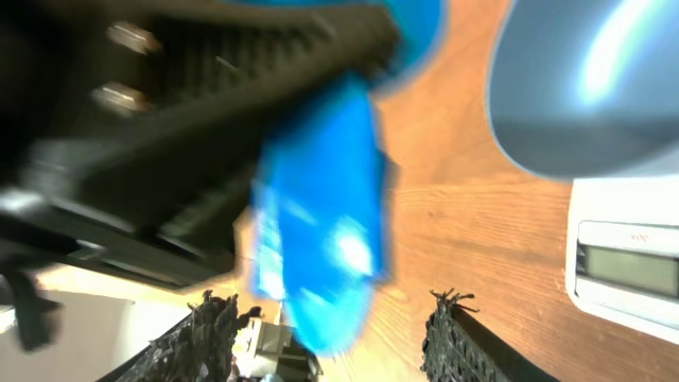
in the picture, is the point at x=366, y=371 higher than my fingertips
no
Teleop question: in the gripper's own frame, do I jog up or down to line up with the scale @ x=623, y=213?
down
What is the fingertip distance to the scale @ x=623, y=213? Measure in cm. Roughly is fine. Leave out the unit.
21
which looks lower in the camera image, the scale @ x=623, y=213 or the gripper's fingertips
the gripper's fingertips
